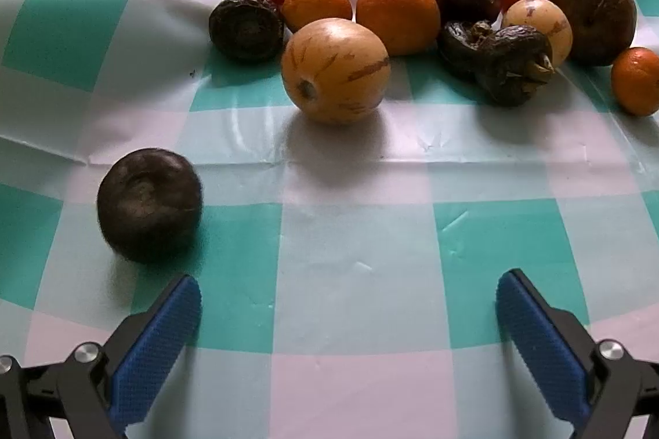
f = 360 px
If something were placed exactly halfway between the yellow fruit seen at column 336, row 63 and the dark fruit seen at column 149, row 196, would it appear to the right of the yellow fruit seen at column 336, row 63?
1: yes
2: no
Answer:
2: no
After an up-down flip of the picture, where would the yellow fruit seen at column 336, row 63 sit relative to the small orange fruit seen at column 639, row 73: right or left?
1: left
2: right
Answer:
1: left
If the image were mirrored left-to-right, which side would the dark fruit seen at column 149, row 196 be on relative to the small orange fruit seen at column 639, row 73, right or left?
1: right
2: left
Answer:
1: right
